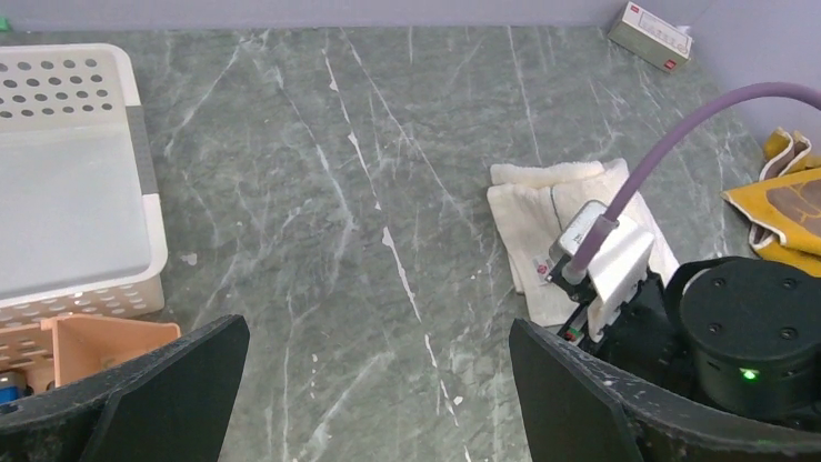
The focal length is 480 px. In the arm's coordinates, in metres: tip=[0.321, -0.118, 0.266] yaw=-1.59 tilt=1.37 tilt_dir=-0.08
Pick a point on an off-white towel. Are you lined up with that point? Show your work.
Off-white towel: at (537, 197)
Spot straight below the gripper: (303, 439)
Offset right in the image: about 0.220 m
Offset up in the image: about 0.253 m
Image right, in the arm's axes = (cos(yaw), sin(yaw)) = (cos(-1.59), sin(-1.59)) = (-0.019, -1.000)
Image up, in the arm's axes = (-sin(yaw), cos(yaw)) = (1.000, -0.019)
Move = offset right * image right + offset up * image up = 0.220 * (-0.019, -1.000) + 0.253 * (1.000, -0.019) = (0.249, -0.225) m
Goal = tip + move = (0.321, -0.118) + (0.249, -0.225) = (0.570, -0.343) m
Length of the move = sqrt(0.249^2 + (-0.225)^2) = 0.336 m
Lined up (within 0.02 m)? 0.336 >= 0.02, so no
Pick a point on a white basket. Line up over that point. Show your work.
White basket: at (46, 233)
Spot straight below the gripper: (303, 439)
Offset right in the image: about -0.221 m
Offset up in the image: about 0.147 m
Image right, in the arm's axes = (cos(yaw), sin(yaw)) = (cos(-1.59), sin(-1.59)) = (-0.019, -1.000)
Image up, in the arm's axes = (-sin(yaw), cos(yaw)) = (1.000, -0.019)
Move = offset right * image right + offset up * image up = -0.221 * (-0.019, -1.000) + 0.147 * (1.000, -0.019) = (0.151, 0.218) m
Goal = tip + move = (0.321, -0.118) + (0.151, 0.218) = (0.472, 0.100) m
Length of the move = sqrt(0.151^2 + 0.218^2) = 0.265 m
Lined up before moving (within 0.02 m)? 0.265 >= 0.02, so no
